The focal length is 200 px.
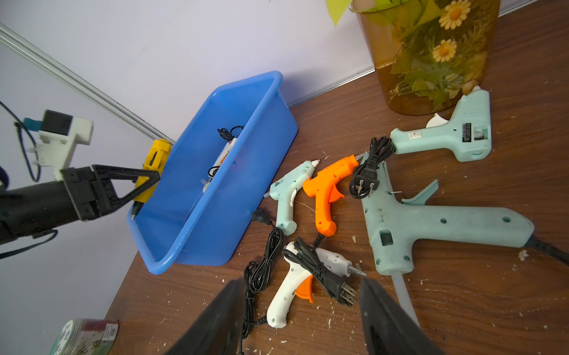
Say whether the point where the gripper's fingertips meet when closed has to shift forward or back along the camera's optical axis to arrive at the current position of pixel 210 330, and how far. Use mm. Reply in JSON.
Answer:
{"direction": "back", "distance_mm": 34}

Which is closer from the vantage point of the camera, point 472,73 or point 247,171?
point 472,73

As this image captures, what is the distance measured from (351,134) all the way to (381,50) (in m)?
0.142

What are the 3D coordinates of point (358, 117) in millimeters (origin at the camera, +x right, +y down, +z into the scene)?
(129, -115, 400)

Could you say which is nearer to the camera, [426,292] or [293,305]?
[426,292]

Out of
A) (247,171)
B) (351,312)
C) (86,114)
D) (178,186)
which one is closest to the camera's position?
(351,312)

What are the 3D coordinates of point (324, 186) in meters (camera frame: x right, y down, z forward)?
(0.051, 0.012, 0.328)

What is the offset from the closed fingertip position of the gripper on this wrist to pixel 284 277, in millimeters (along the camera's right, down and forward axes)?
(-21, 99, 228)

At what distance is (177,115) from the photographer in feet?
2.268

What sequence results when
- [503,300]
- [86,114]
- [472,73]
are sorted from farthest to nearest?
[86,114], [472,73], [503,300]

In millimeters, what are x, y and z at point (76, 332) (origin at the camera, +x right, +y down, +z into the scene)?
(-494, 324, 451)

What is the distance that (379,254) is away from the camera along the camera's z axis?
0.226 m

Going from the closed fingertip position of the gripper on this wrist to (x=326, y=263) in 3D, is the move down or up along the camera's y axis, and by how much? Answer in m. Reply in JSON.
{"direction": "down", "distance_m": 0.056}

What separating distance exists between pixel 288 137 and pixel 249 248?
0.240 m

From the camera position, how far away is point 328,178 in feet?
1.081

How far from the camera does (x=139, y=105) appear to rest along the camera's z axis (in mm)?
685

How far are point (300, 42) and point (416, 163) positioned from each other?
0.332 meters

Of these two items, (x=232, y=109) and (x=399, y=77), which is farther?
(x=232, y=109)

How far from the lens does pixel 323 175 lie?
1.111ft

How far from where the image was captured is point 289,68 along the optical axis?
48.1cm

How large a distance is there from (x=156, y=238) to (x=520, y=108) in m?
0.630

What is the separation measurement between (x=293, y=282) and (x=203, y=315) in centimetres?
23.9

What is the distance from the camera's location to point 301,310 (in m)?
0.284

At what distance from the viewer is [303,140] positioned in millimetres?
460

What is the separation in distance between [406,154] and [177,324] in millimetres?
525

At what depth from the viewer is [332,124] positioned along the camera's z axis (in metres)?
0.432

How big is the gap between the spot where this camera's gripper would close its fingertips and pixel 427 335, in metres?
0.193
